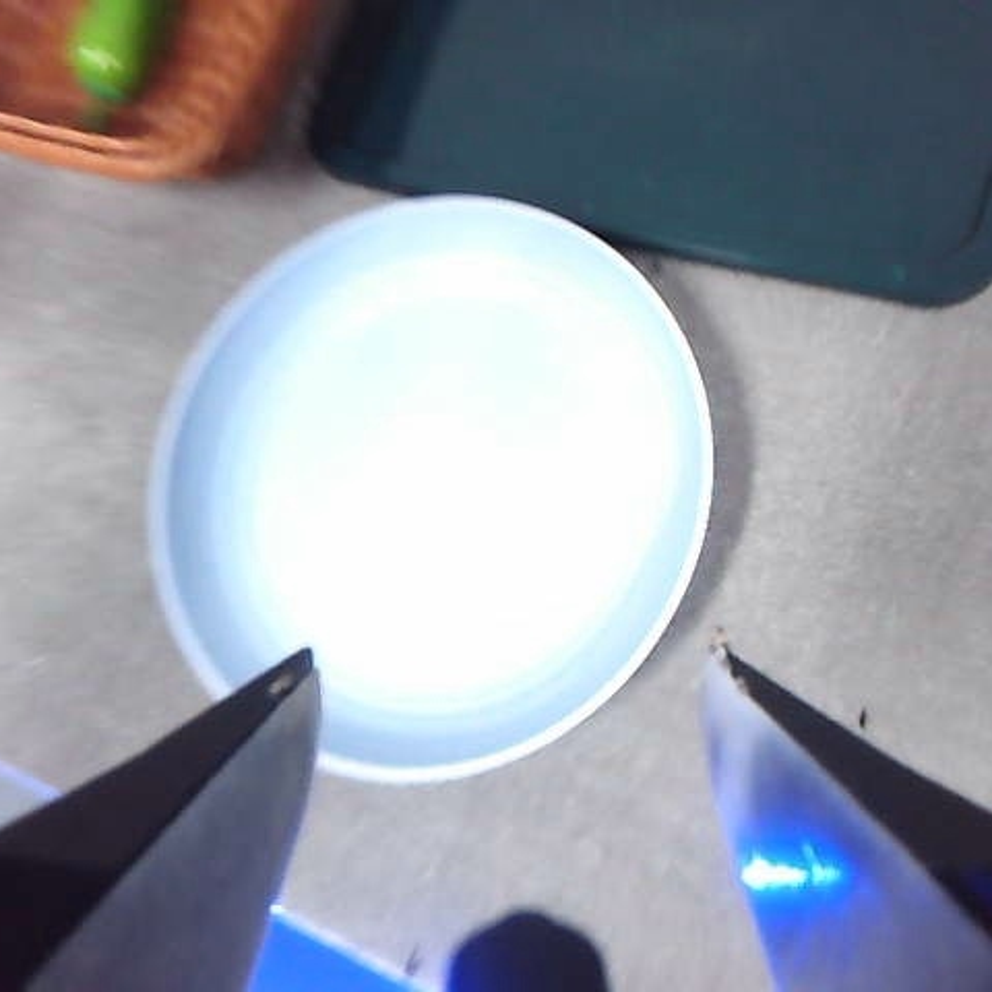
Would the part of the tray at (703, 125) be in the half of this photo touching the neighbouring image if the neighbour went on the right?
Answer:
Yes.
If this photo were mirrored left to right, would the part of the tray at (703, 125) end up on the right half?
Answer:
No.
